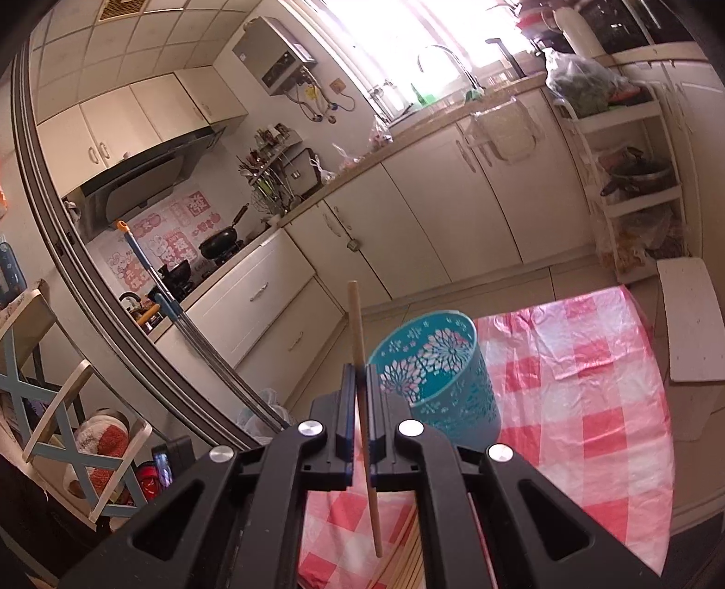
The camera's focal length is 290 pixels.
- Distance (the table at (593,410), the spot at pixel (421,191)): 106cm.
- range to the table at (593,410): 23cm.
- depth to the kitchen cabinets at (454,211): 112cm.
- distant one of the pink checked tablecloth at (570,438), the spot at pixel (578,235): The spot at pixel (578,235).
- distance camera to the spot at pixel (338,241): 148cm.
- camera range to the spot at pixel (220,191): 187cm.
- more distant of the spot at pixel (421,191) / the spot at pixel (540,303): The spot at pixel (421,191).
